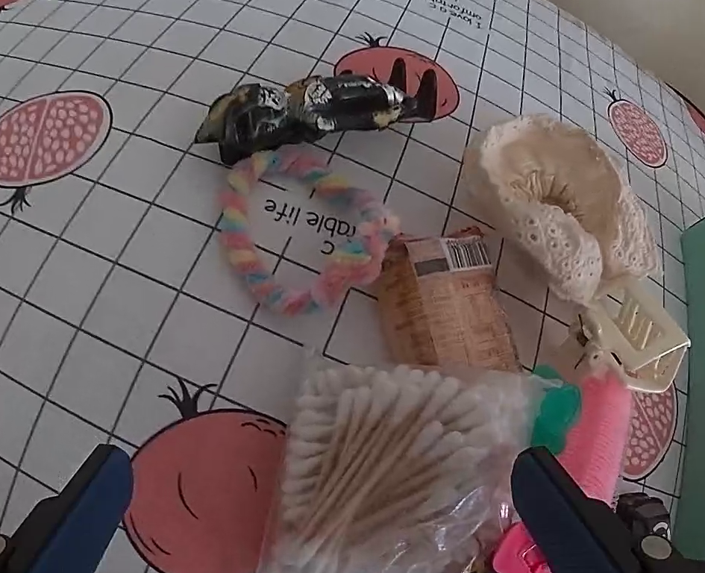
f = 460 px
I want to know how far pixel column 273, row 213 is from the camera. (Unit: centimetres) around 18.5 cm
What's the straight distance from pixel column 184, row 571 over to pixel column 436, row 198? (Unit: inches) around 7.3 in
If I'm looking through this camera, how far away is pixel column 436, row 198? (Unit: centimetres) around 20.8 cm
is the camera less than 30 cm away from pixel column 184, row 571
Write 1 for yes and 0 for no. 1
